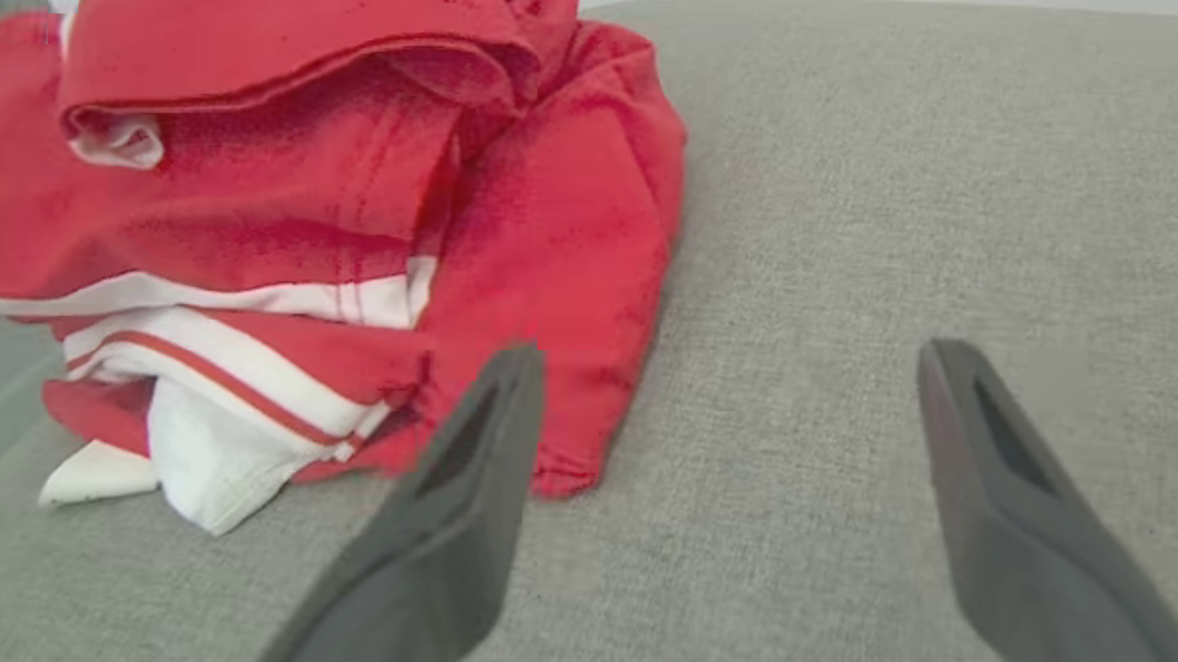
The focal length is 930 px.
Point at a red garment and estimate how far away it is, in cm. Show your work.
Pixel: (301, 173)
Edge pixels: (71, 15), (618, 420)
Size in the image = sqrt((618 - 71)^2 + (420 - 15)^2) = 681 px
True size ≈ 18.6 cm
Distance = focal length * true size / size in the image = 930 * 18.6 / 681 = 25.4 cm
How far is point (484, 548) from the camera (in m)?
0.086
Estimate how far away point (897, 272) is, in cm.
27.7
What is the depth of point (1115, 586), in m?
0.072
